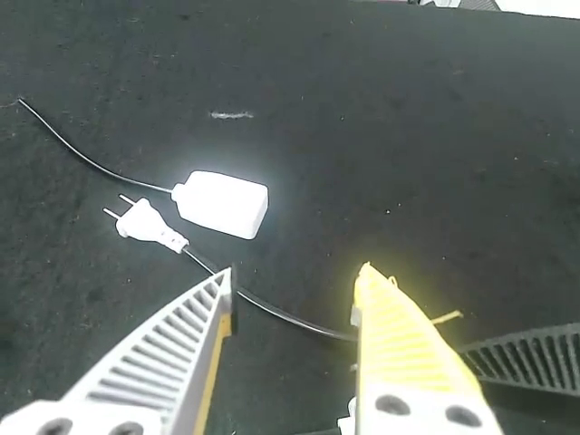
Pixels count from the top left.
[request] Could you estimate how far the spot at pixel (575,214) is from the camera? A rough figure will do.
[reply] 28 cm from the camera.
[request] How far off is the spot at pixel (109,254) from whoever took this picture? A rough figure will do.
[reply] The spot at pixel (109,254) sits about 23 cm away.
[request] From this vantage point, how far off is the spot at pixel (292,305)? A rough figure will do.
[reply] Roughly 23 cm.
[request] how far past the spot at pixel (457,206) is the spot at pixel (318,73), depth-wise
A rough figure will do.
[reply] The spot at pixel (318,73) is 7 cm farther back.
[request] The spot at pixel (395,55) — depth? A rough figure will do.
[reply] That's 37 cm.
